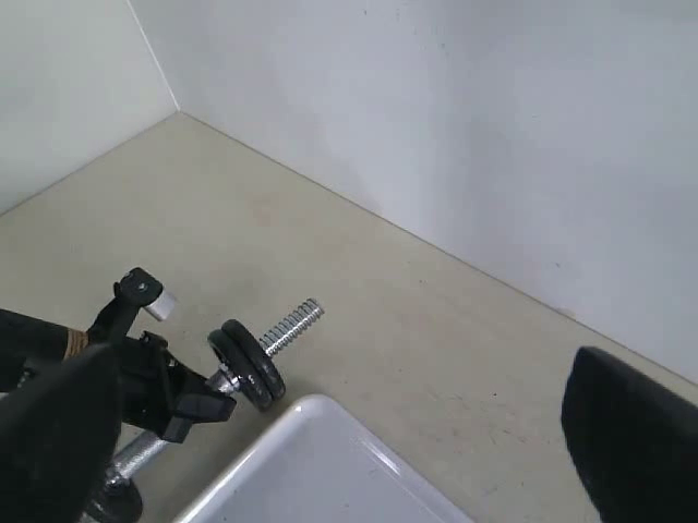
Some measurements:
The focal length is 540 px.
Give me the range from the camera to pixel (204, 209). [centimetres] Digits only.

82.0

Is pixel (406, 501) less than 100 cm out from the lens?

yes

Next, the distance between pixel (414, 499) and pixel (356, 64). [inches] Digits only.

16.5

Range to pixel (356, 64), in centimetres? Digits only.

56.6

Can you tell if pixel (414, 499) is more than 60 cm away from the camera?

no

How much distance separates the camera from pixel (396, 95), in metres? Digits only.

0.546

